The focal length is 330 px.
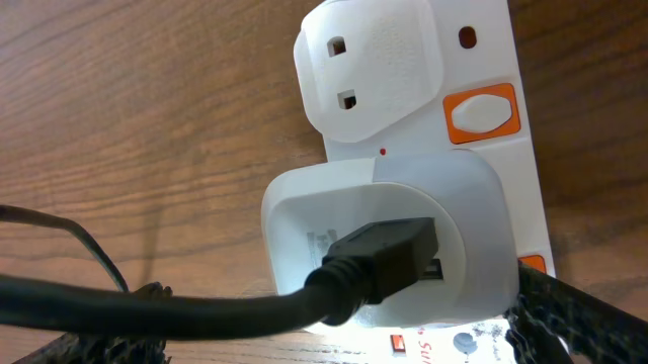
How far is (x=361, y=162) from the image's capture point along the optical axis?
0.089 metres

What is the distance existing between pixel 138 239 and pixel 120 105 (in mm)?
83

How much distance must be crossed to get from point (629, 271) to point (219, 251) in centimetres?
17.5

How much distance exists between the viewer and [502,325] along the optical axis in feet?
0.272

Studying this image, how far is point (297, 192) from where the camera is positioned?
9.1cm

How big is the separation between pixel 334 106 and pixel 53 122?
0.223 meters

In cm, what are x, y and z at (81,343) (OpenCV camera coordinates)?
(-4.8, 3.3, 6.5)

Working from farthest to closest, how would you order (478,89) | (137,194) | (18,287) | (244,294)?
(137,194) → (244,294) → (478,89) → (18,287)

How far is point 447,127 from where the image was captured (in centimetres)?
10.4

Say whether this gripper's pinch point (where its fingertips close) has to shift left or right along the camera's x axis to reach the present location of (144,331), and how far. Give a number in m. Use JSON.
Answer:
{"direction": "left", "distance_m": 0.019}

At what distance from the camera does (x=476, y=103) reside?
0.332ft

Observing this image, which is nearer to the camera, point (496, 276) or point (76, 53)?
point (496, 276)

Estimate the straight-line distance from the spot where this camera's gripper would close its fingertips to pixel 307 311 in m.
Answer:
0.055

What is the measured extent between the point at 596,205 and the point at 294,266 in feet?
0.345

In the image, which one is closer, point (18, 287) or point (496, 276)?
point (18, 287)

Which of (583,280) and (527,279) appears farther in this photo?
(583,280)

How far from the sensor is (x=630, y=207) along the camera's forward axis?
10.8 cm

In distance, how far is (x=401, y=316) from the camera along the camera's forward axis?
8.2cm

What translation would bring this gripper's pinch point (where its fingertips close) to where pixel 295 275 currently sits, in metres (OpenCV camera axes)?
(-0.007, -0.008, -0.001)

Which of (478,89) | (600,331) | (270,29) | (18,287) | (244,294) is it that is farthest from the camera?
(244,294)

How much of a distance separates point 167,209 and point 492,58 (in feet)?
0.587

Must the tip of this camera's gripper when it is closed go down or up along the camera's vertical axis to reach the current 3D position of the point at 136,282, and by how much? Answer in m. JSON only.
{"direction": "down", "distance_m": 0.031}

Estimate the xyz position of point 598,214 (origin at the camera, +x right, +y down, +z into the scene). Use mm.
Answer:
(96, 12, 112)

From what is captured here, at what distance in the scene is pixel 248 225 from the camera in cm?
17.1

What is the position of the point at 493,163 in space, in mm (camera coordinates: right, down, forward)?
(54, -5, 102)

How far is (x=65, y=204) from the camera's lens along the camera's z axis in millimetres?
232

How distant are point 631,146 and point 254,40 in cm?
15.4
